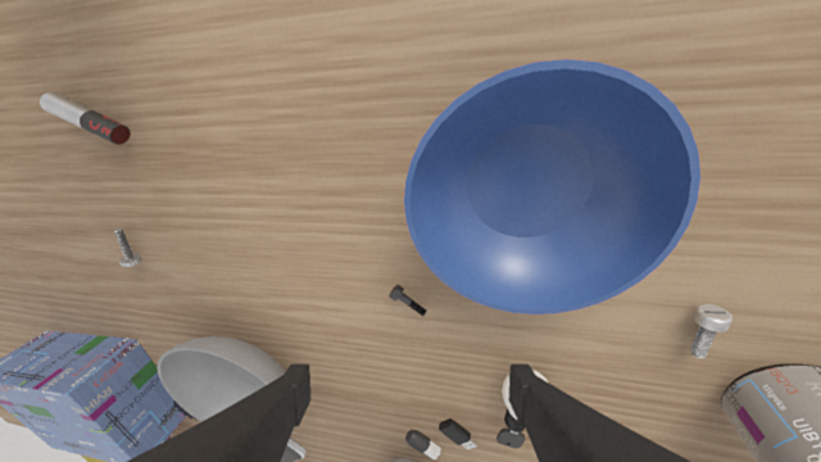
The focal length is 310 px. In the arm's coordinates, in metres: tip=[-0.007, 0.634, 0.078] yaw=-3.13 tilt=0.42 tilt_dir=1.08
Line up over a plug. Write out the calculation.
Plug: at (457, 433)
Where the gripper would land: (439, 260)
Gap right in the picture: about 0.027 m
Gap up in the picture: about -0.184 m
Picture right, in the arm's axes = (cos(yaw), sin(yaw)) = (cos(-3.13), sin(-3.13)) = (-1.000, -0.012)
Picture up, in the arm's axes = (-sin(yaw), cos(yaw)) = (0.012, -1.000)
Move = gap right * picture right + gap up * picture up = 0.027 * (-1.000, -0.012) + (-0.184) * (0.012, -1.000) = (-0.029, 0.184) m
Target = tip + move = (-0.007, 0.634) + (-0.029, 0.184) = (-0.036, 0.818) m
Length of the move = sqrt((-0.029)^2 + 0.184^2) = 0.186 m
Lined up to begin with (within 0.02 m)? 0.186 >= 0.02, so no
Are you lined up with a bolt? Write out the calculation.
Bolt: at (406, 299)
Where the gripper would land: (439, 260)
Gap right in the picture: about -0.021 m
Gap up in the picture: about -0.033 m
Picture right, in the arm's axes = (cos(yaw), sin(yaw)) = (cos(-3.13), sin(-3.13)) = (-1.000, -0.012)
Picture up, in the arm's axes = (-sin(yaw), cos(yaw)) = (0.012, -1.000)
Move = gap right * picture right + gap up * picture up = -0.021 * (-1.000, -0.012) + (-0.033) * (0.012, -1.000) = (0.021, 0.033) m
Target = tip + move = (-0.007, 0.634) + (0.021, 0.033) = (0.014, 0.667) m
Length of the move = sqrt(0.021^2 + 0.033^2) = 0.039 m
Lined up (within 0.02 m)? 0.039 >= 0.02, so no
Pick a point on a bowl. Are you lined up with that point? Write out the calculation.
Bowl: at (552, 186)
Where the gripper would land: (439, 260)
Gap right in the picture: about 0.060 m
Gap up in the picture: about 0.059 m
Picture right, in the arm's axes = (cos(yaw), sin(yaw)) = (cos(-3.13), sin(-3.13)) = (-1.000, -0.012)
Picture up, in the arm's axes = (-sin(yaw), cos(yaw)) = (0.012, -1.000)
Move = gap right * picture right + gap up * picture up = 0.060 * (-1.000, -0.012) + 0.059 * (0.012, -1.000) = (-0.059, -0.060) m
Target = tip + move = (-0.007, 0.634) + (-0.059, -0.060) = (-0.066, 0.574) m
Length of the move = sqrt((-0.059)^2 + (-0.060)^2) = 0.084 m
Lined up (within 0.02 m)? 0.084 >= 0.02, so no
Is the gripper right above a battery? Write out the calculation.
Battery: at (85, 118)
Where the gripper would land: (439, 260)
Gap right in the picture: about -0.234 m
Gap up in the picture: about 0.085 m
Picture right, in the arm's axes = (cos(yaw), sin(yaw)) = (cos(-3.13), sin(-3.13)) = (-1.000, -0.012)
Picture up, in the arm's axes = (-sin(yaw), cos(yaw)) = (0.012, -1.000)
Move = gap right * picture right + gap up * picture up = -0.234 * (-1.000, -0.012) + 0.085 * (0.012, -1.000) = (0.235, -0.082) m
Target = tip + move = (-0.007, 0.634) + (0.235, -0.082) = (0.228, 0.552) m
Length of the move = sqrt(0.235^2 + (-0.082)^2) = 0.249 m
Lined up (within 0.02 m)? 0.249 >= 0.02, so no
